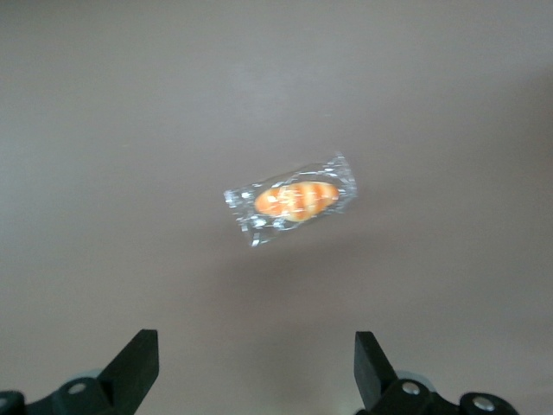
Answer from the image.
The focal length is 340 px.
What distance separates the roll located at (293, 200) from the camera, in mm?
It's roughly 534 millimetres from the lens.

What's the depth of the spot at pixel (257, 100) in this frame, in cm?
51.7 centimetres from the camera.

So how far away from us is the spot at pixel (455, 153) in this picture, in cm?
Around 53.4 centimetres.

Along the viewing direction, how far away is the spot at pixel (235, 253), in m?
Maybe 0.563 metres.

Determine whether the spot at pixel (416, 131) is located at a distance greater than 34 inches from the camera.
nope

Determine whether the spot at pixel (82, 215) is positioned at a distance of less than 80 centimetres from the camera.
yep

